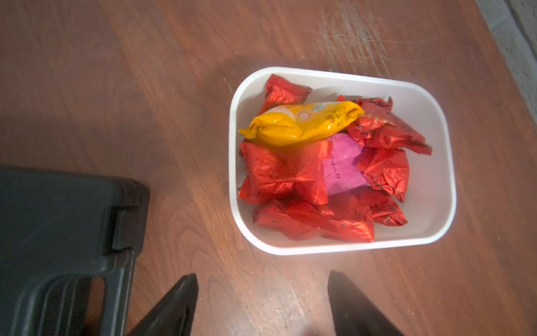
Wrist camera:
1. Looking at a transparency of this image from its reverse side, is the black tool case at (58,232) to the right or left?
right
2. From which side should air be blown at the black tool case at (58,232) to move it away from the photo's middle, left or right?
right
